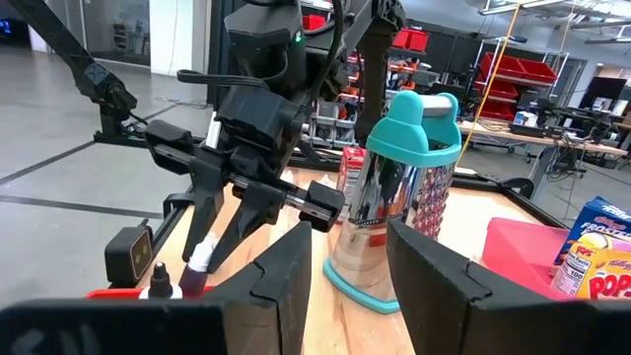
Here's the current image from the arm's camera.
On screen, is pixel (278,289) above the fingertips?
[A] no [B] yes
[A]
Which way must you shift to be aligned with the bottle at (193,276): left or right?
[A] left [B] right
[A]
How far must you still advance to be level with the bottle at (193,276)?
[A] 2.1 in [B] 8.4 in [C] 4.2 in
[C]
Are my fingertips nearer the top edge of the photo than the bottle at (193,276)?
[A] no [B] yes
[B]
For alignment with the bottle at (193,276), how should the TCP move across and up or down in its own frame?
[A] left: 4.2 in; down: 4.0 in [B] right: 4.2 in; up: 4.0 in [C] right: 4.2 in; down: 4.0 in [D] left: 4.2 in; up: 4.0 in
[A]
